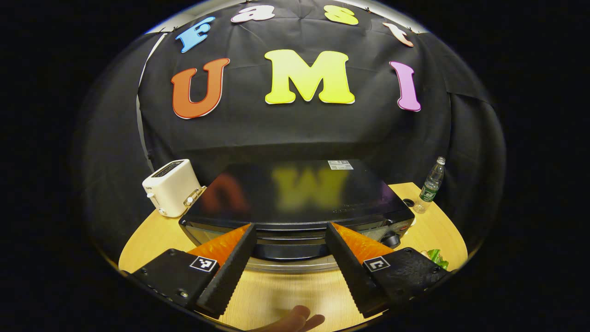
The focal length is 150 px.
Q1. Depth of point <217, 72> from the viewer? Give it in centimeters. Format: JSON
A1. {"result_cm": 40.3}

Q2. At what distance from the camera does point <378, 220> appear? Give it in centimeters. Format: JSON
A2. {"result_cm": 13.5}

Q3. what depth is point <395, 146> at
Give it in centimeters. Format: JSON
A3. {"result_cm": 51.9}

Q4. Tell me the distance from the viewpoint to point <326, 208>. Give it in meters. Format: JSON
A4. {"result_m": 0.162}

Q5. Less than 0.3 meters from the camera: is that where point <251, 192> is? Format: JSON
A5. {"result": true}

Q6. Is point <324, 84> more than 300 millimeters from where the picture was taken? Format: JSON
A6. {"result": true}

